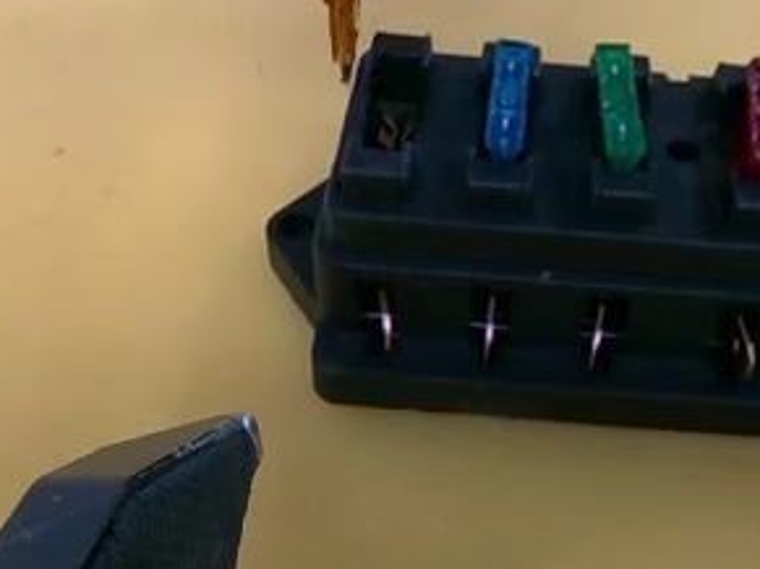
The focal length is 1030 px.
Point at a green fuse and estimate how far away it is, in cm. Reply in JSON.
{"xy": [612, 58], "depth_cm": 13.9}
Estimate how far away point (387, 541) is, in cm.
13.1
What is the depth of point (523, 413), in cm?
14.3
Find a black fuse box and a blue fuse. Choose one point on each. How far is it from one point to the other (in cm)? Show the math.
Black fuse box: at (544, 285), depth ≈ 13.2 cm
Blue fuse: at (515, 58), depth ≈ 13.9 cm
Offset in the image plane ≈ 3.2 cm
Depth offset = 13.9 − 13.2 = 0.7 cm
Distance = √(offset in the image plane² + depth offset²) = √(3.2² + 0.7²) = 3.3 cm
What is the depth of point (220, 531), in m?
0.092
